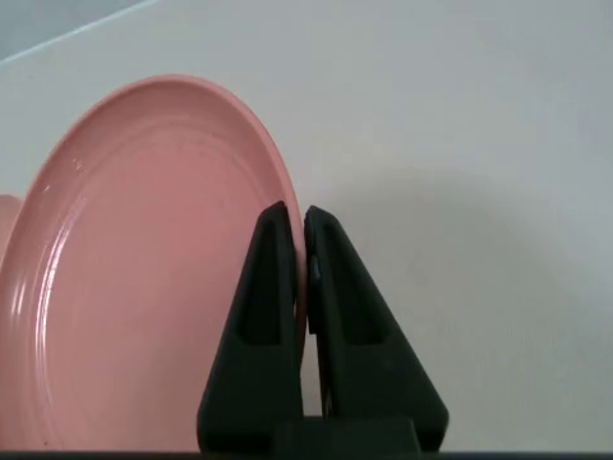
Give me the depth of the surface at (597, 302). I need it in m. 0.199 m
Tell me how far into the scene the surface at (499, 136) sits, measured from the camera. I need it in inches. 10.3 in
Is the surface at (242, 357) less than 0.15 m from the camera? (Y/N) Y
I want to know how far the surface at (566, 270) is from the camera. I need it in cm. 21.0 cm
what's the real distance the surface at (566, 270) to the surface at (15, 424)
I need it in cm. 25.4 cm
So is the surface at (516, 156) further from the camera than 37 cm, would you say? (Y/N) N
